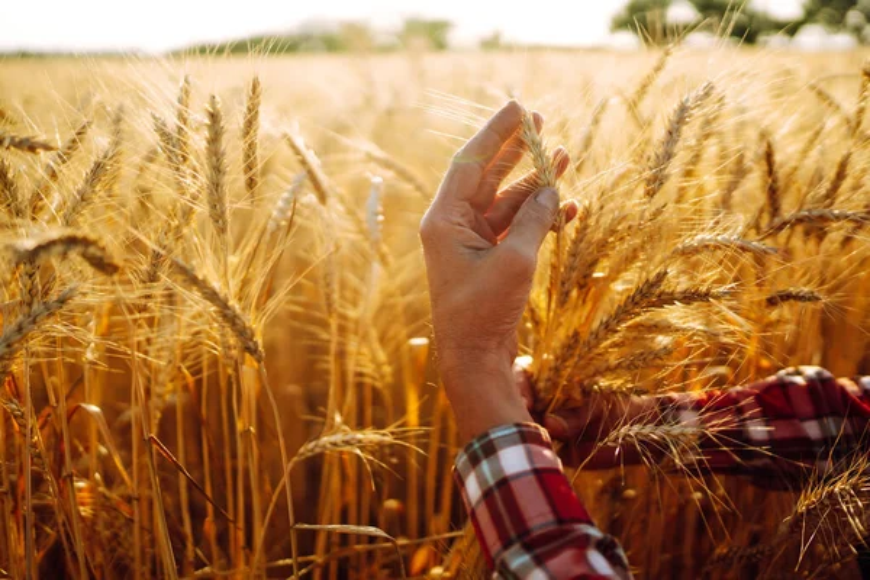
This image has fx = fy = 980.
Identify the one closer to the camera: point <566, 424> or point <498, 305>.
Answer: point <498, 305>
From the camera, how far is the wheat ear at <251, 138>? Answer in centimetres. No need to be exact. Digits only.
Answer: 70
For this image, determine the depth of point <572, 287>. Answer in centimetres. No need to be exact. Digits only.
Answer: 67
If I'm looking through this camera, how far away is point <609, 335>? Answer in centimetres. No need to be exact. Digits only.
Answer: 67
